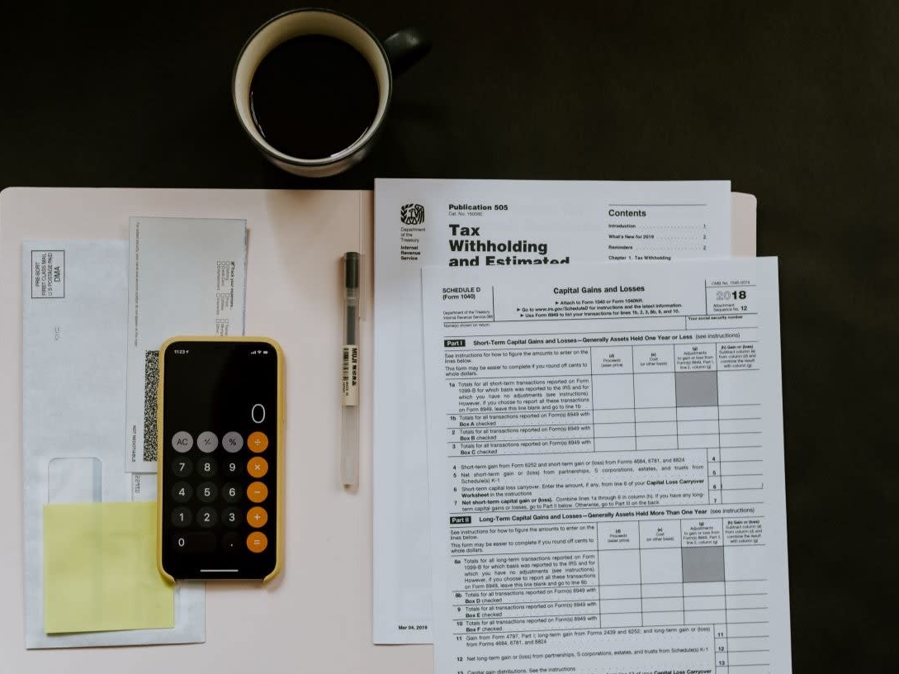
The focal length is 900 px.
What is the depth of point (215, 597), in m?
0.548
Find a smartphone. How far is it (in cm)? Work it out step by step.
Location: (220, 458)
Edges: (220, 338), (220, 578)
Apparent size = 578 - 338 = 240 px
Real size ~ 14.4 cm
Depth = focal length * real size / apparent size = 900 * 14.4 / 240 = 54.0 cm
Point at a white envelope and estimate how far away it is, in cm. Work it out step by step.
Location: (78, 414)
Edges: (67, 240), (98, 643)
Apparent size = sqrt((98 - 67)**2 + (643 - 240)**2) = 404 px
Real size ~ 24.4 cm
Depth = focal length * real size / apparent size = 900 * 24.4 / 404 = 54.4 cm
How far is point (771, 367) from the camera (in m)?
0.559
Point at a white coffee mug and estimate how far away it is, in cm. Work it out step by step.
Location: (343, 31)
Edges: (239, 119), (422, 31)
Apparent size = sqrt((422 - 239)**2 + (119 - 31)**2) = 203 px
Real size ~ 11.3 cm
Depth = focal length * real size / apparent size = 900 * 11.3 / 203 = 50.1 cm
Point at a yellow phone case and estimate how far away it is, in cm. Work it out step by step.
Location: (278, 442)
Edges: (225, 335), (265, 581)
Apparent size = sqrt((265 - 225)**2 + (581 - 335)**2) = 249 px
Real size ~ 14.9 cm
Depth = focal length * real size / apparent size = 900 * 14.9 / 249 = 53.9 cm
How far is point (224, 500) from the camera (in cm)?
54.3
